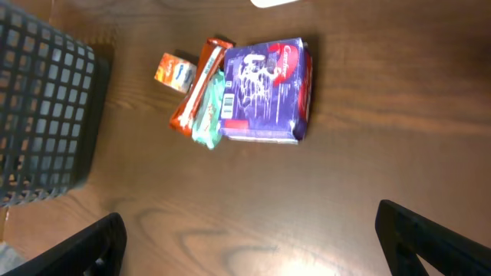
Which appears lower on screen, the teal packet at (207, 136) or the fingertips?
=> the fingertips
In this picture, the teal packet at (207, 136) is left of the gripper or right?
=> left
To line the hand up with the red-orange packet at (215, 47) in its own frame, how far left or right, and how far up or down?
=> left by 4.9 cm, up by 3.5 cm
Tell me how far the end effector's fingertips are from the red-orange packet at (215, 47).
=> 38.2 cm
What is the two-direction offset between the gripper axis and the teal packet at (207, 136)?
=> left by 5.6 cm, down by 8.7 cm
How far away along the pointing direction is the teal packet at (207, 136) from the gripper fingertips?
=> 27.5 cm
